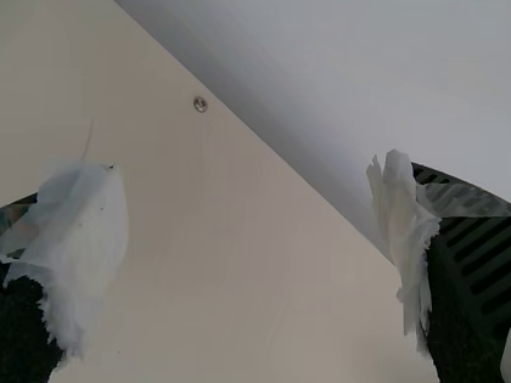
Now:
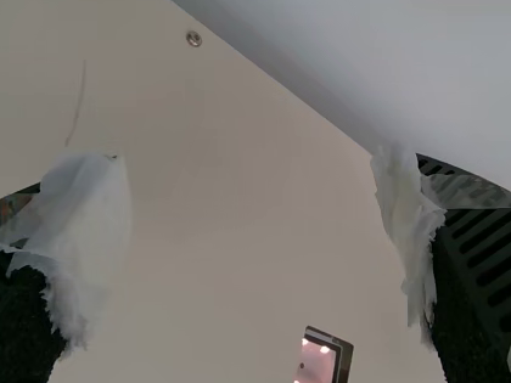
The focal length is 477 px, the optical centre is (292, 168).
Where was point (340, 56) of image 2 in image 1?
[337, 133]
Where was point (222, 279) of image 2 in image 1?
[201, 349]
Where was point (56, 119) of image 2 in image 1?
[57, 173]
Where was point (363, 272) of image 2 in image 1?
[341, 351]
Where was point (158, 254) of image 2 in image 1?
[141, 319]
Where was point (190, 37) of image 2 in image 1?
[197, 102]
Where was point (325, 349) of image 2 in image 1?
out of view
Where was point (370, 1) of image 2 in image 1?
[373, 87]
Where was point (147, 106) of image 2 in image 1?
[148, 166]
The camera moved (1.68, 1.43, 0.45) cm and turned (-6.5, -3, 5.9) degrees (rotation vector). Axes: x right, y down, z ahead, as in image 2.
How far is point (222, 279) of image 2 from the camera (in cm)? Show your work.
In image 1: (201, 349)
Lens distortion: small
With the camera's turn undone = (201, 349) rotated by (6.5, 3, -5.9) degrees = (245, 295)
Shift in x = 245 - 222 = 23 px
Pixels from centre = 245 - 292 = -47 px
Depth = (focal length * move right - pixels from centre * move ahead) / shift = (477 * 1.68 - (-47) * 0.45) / 23 = (801.36 - (-21.15)) / 23 = 822.51 / 23 = 35.8 cm
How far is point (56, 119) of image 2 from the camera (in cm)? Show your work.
In image 1: (57, 173)
Lens distortion: small
With the camera's turn undone = (57, 173) rotated by (6.5, 3, -5.9) degrees = (86, 142)
Shift in x = 86 - 56 = 30 px
Pixels from centre = 86 - 292 = -206 px
Depth = (focal length * move right - pixels from centre * move ahead) / shift = (477 * 1.68 - (-206) * 0.45) / 30 = (801.36 - (-92.7)) / 30 = 894.06 / 30 = 29.8 cm
